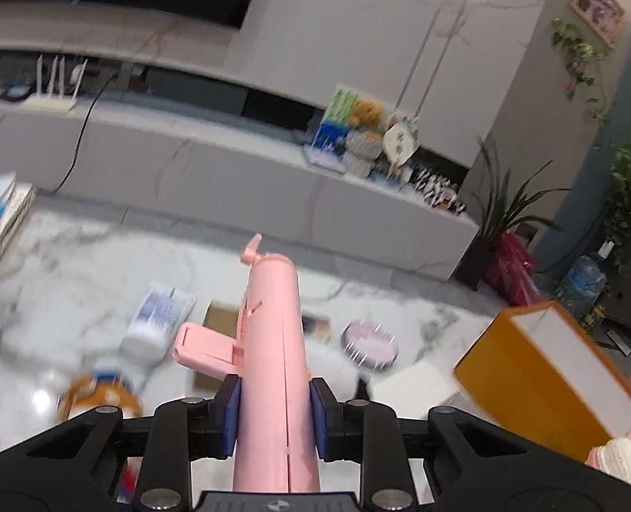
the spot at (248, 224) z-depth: 1.36 m.
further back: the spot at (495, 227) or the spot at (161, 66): The spot at (495, 227).
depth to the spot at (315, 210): 1.37 m.
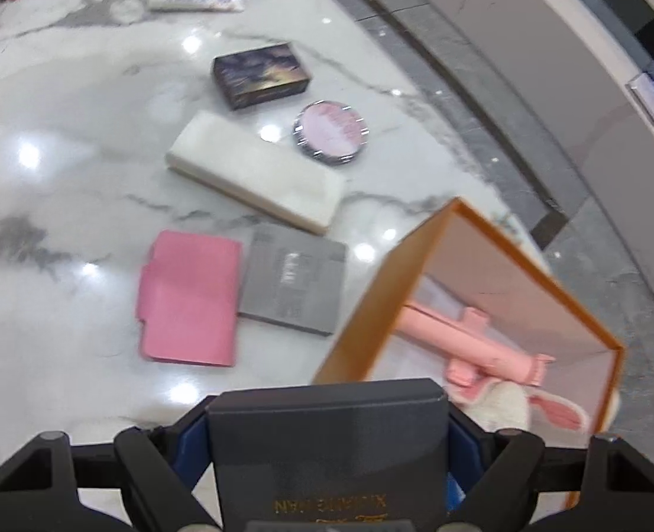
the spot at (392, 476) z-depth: 0.11 m.
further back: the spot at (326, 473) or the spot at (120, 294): The spot at (120, 294).
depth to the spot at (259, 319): 0.36 m.
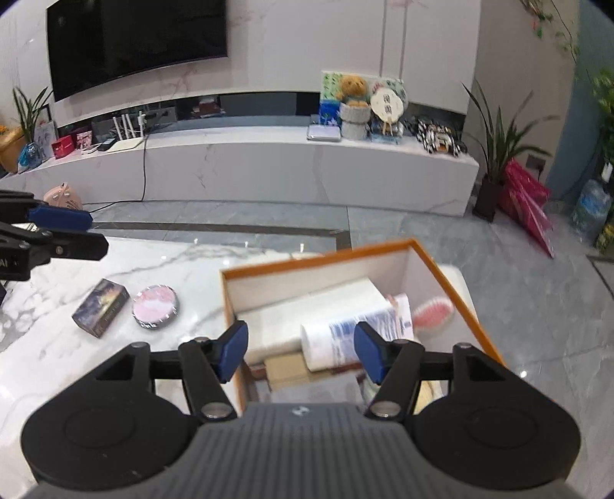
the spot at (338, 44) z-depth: 1.04 m.
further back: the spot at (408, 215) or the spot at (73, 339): The spot at (408, 215).
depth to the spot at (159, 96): 1.23 m.
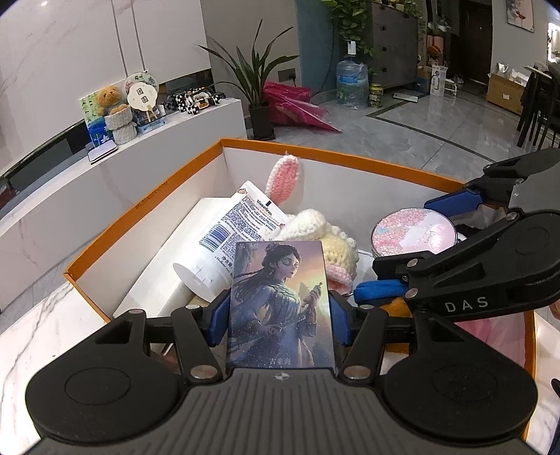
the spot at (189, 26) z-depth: 0.93 m.
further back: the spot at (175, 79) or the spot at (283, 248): The spot at (175, 79).
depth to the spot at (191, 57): 1.06 m.
